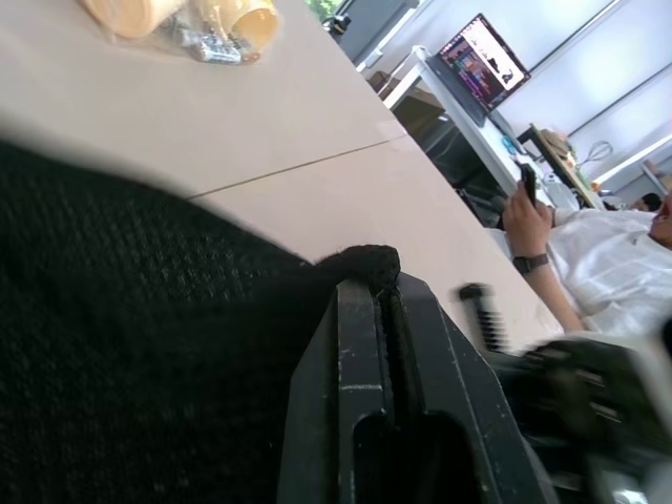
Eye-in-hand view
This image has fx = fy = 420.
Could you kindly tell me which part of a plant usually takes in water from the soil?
The roots

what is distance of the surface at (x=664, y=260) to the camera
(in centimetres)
approximately 87.0 centimeters

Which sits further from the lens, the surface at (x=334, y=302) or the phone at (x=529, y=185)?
the phone at (x=529, y=185)

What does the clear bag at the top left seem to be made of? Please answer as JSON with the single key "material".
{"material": "plastic"}

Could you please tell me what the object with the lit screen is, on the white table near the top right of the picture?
It is an open laptop.

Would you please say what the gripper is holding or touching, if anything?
The gripper is pinching a piece of black, textured fabric.

